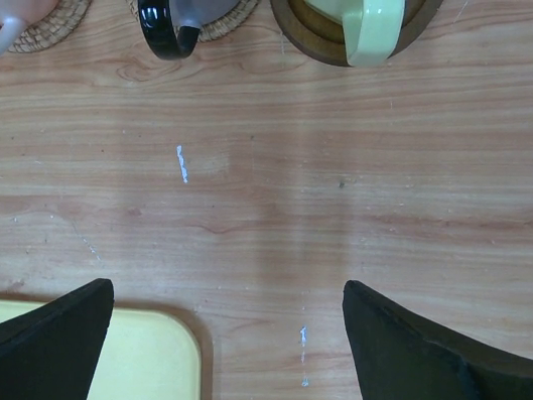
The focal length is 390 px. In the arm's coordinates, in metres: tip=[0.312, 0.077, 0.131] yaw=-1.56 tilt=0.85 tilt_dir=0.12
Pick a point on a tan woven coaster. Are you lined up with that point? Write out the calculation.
Tan woven coaster: pixel (58, 24)
Where the gripper would land if lowered vertically: (254, 264)
Error right in the image ≈ -0.136 m
Error up in the image ≈ 0.164 m
Image right, in the arm's axes = (cos(yaw), sin(yaw)) = (cos(-1.56), sin(-1.56)) = (0.011, -1.000)
Image up, in the arm's axes = (-sin(yaw), cos(yaw)) = (1.000, 0.011)
Move = error right * image right + error up * image up = -0.136 * (0.011, -1.000) + 0.164 * (1.000, 0.011) = (0.163, 0.138) m
New position = tip + move = (0.312, 0.077) + (0.163, 0.138) = (0.475, 0.215) m
Length of the move = sqrt(0.163^2 + 0.138^2) = 0.214 m
Lined up (within 0.02 m)? 0.214 >= 0.02, so no
